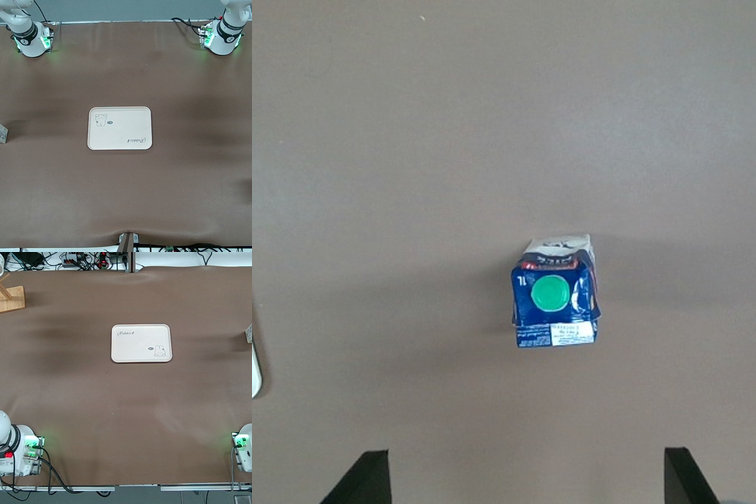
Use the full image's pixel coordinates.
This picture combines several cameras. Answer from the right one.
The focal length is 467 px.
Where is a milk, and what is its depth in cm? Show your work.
Location: (555, 303)
Edge pixels: (514, 294), (595, 288)
Apparent span = sqrt((595 - 514)^2 + (294 - 288)^2) = 81 px
Physical span ≈ 7.2 cm
Distance = focal length * physical span / apparent span = 467 * 7.2 / 81 = 41.5 cm
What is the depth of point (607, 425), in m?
0.651
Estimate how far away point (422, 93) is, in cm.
57.2
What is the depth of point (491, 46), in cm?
55.8
